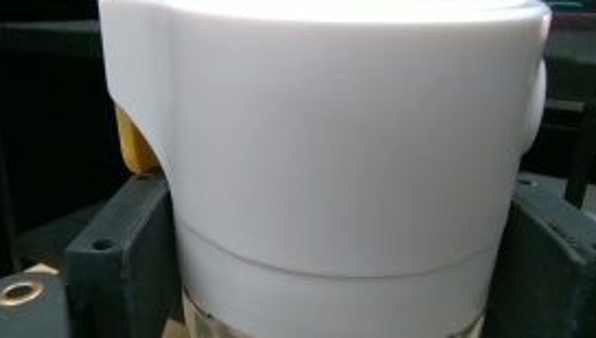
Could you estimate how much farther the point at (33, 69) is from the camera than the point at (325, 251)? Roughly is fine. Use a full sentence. Taking the point at (325, 251) as the reference, the point at (33, 69) is farther away by 981mm.
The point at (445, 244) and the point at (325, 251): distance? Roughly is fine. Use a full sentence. The direct distance between the point at (445, 244) and the point at (325, 251) works out to 17mm.
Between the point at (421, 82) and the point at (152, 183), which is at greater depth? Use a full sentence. Of the two, the point at (421, 82) and the point at (152, 183), the farther is the point at (152, 183).
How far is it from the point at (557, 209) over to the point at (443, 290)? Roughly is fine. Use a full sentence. From the point at (557, 209) to the point at (443, 290) it is 26mm.
